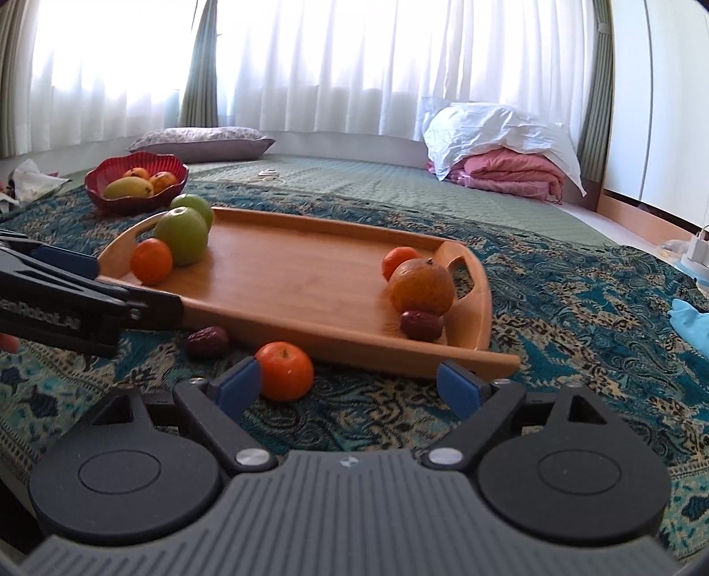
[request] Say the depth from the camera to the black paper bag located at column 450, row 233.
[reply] I can't tell, because I don't see any black paper bag.
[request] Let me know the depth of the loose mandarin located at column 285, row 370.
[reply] Approximately 171 mm.
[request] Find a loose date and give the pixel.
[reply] column 207, row 341
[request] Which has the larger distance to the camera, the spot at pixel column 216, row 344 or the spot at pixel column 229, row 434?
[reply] The spot at pixel column 216, row 344.
